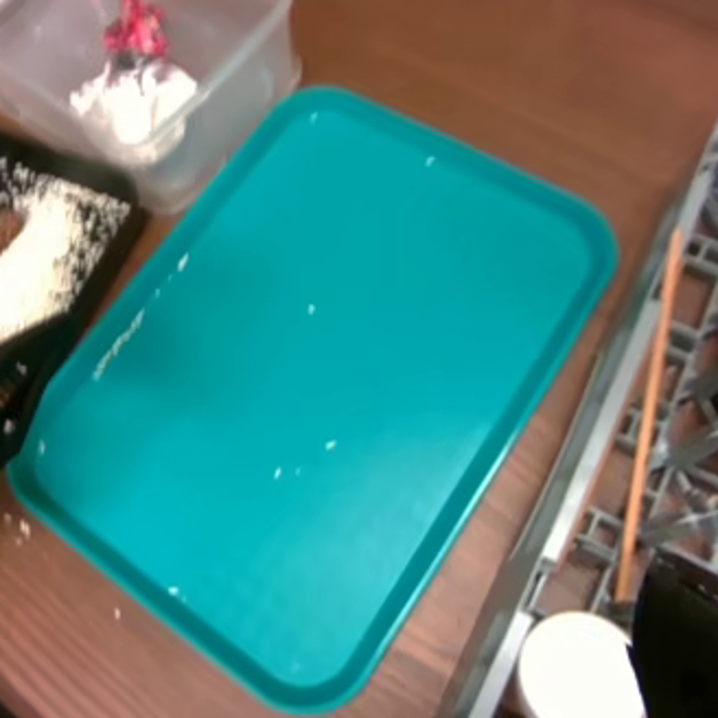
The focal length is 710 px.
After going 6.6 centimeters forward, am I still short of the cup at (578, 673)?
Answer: yes
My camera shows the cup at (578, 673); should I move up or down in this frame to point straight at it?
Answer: down
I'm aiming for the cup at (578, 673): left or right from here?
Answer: right
